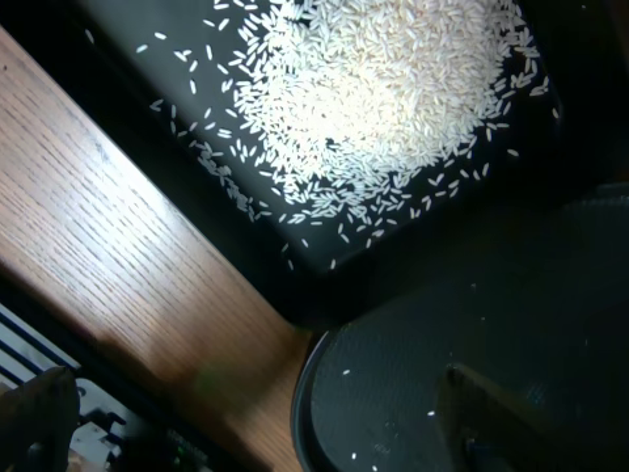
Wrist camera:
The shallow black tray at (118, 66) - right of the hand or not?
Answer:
no
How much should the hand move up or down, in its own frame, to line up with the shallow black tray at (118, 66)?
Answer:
up by 5.7 cm
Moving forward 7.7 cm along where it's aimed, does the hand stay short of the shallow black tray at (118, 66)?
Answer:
yes
